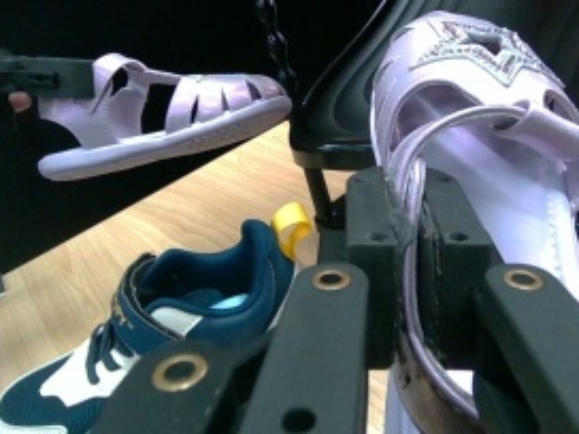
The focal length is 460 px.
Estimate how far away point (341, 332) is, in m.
0.06
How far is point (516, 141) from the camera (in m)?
0.12
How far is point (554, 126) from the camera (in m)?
0.11
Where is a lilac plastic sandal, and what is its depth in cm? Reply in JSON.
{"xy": [226, 107], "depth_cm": 31.1}
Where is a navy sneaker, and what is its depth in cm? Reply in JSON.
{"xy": [62, 392], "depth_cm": 26.6}
